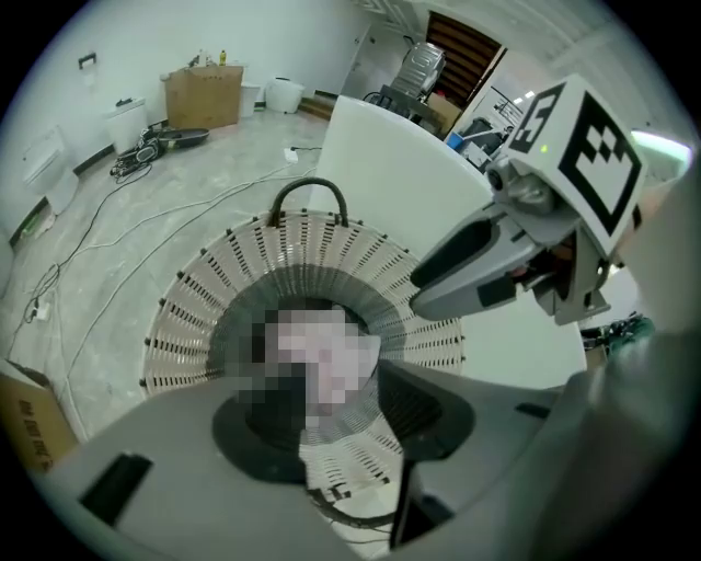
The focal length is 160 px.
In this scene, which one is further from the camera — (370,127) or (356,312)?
(356,312)

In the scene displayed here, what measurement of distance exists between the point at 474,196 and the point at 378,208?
0.195 metres

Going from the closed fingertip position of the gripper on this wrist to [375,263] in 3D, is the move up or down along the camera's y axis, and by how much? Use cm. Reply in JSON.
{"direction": "up", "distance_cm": 8.5}

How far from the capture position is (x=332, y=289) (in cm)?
42.9

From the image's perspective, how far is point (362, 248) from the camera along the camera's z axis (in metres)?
0.299

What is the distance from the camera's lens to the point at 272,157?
0.977m

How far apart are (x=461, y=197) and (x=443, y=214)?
0.156ft

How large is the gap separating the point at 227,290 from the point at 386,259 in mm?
284

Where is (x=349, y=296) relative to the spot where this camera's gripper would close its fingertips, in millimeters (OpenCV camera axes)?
(-2, -8, 328)

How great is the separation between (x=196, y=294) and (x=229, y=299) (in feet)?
0.265

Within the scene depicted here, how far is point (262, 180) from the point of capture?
0.820 metres

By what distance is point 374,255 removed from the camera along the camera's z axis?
30.5 cm

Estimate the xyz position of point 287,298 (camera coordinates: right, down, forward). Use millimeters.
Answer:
(-157, 50, 413)

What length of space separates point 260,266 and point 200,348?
0.565 ft

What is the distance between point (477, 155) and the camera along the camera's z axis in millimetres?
1520

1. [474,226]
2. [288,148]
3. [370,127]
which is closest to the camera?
[474,226]

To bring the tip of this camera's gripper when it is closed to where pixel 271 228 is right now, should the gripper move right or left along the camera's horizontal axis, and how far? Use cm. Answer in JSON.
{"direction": "left", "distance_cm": 12.4}

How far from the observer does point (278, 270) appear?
322mm

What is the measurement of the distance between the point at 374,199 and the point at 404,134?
0.476 feet

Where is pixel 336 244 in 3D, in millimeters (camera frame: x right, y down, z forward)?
(-20, -65, 301)

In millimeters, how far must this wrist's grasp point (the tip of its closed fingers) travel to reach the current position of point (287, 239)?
227

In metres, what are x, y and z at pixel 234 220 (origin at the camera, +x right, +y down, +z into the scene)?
(-0.507, -0.265, 0.633)

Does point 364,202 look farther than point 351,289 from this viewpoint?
No

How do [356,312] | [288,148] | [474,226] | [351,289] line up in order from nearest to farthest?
[474,226]
[351,289]
[356,312]
[288,148]

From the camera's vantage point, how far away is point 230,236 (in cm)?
18.7

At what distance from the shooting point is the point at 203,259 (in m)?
0.164

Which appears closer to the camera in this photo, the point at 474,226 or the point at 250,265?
the point at 474,226
